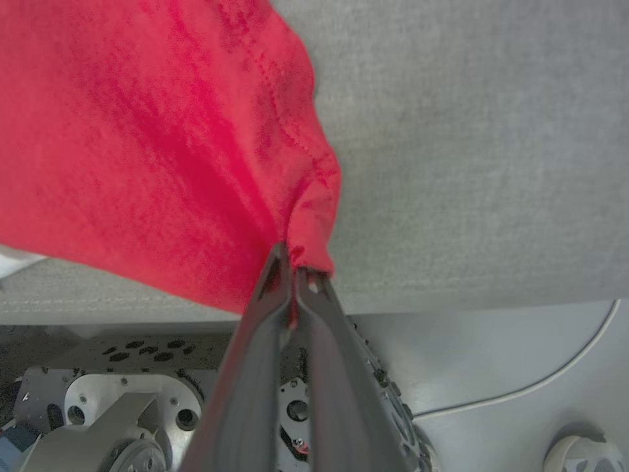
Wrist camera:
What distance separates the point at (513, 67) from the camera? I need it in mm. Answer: 108 millimeters.
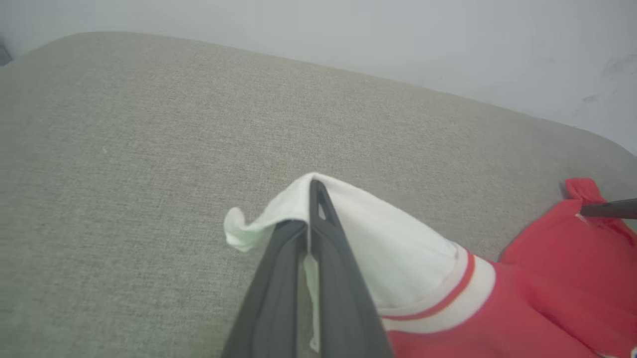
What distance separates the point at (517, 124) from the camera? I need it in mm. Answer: 376 millimeters.
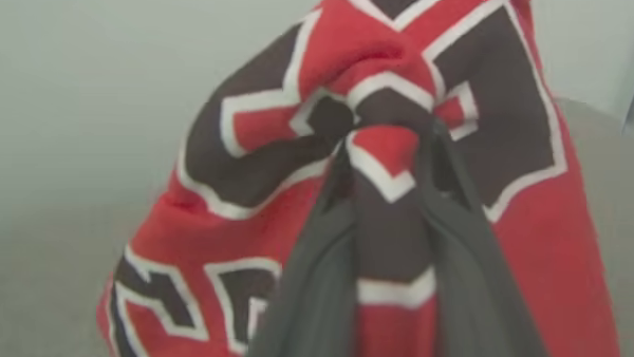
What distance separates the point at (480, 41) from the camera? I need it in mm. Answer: 98 millimeters.
